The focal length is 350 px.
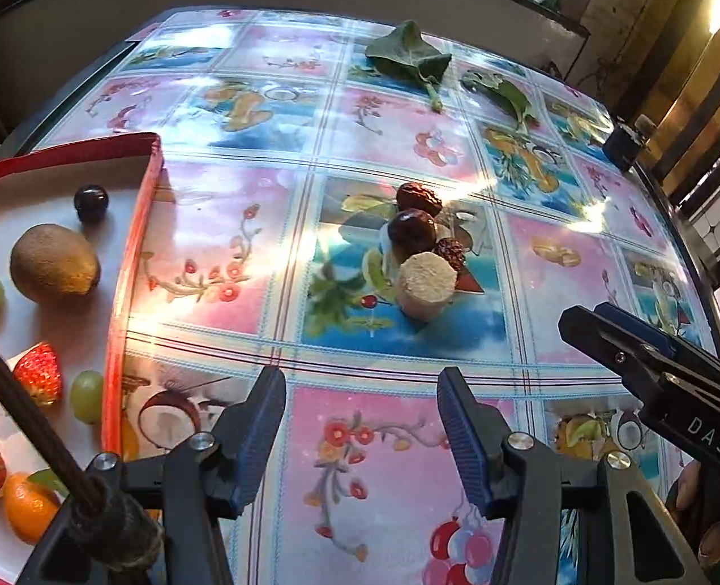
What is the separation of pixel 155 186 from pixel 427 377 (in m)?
0.20

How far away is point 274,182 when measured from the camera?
223mm

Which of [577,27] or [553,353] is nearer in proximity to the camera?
[553,353]

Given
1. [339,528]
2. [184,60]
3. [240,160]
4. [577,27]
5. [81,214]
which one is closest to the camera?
[339,528]

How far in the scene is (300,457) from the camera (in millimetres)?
143

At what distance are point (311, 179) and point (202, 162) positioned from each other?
0.08 meters

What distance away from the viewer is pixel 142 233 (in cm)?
17.0

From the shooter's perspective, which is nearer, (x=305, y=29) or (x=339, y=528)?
(x=339, y=528)

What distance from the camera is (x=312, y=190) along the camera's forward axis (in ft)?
0.74

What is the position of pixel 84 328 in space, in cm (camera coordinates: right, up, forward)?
(-14.8, -2.1, 14.4)

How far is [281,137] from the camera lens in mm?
249

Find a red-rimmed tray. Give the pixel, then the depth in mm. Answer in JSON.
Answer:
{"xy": [139, 218], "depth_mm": 157}

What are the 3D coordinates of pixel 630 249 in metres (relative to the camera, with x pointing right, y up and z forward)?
(0.276, 0.042, 0.276)

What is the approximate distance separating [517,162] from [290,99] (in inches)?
8.86

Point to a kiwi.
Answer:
[54,261]

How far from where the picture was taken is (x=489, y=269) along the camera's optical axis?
0.22m

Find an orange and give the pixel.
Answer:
(27, 507)

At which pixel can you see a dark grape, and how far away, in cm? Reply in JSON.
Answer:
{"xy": [91, 201], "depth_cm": 16.4}

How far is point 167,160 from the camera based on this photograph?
0.22 metres

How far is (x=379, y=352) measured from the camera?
0.581 feet

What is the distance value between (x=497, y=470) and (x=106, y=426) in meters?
0.14
